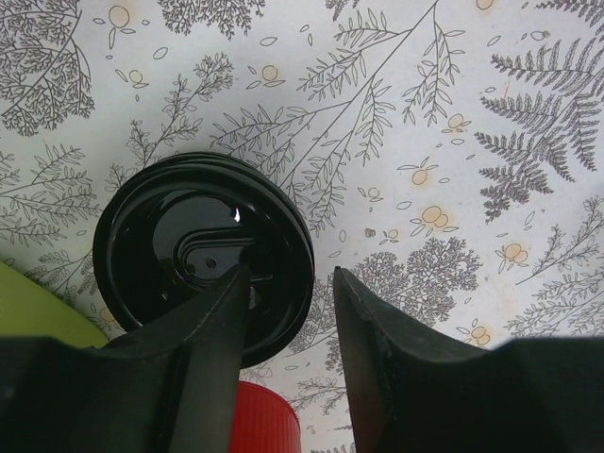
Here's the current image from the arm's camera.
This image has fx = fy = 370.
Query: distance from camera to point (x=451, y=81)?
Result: Approx. 18.6 centimetres
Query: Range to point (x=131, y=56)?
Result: Approx. 17.4 centimetres
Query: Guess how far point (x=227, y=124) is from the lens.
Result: Approx. 18.8 centimetres
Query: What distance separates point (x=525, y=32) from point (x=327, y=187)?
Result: Approx. 12.3 centimetres
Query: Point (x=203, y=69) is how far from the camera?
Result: Approx. 17.7 centimetres
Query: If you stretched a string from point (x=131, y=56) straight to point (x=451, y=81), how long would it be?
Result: Approx. 15.7 centimetres
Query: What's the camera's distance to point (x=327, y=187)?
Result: Approx. 20.3 centimetres
